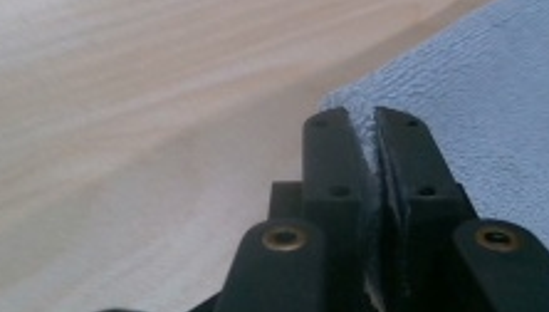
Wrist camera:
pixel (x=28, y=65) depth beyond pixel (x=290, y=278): 8.4 centimeters
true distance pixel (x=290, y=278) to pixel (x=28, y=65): 11.5 centimeters
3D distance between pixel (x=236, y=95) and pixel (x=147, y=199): 4.5 centimeters
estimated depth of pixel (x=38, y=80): 14.8 centimeters
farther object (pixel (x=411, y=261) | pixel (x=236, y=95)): pixel (x=236, y=95)
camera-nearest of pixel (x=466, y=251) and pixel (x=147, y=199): pixel (x=466, y=251)
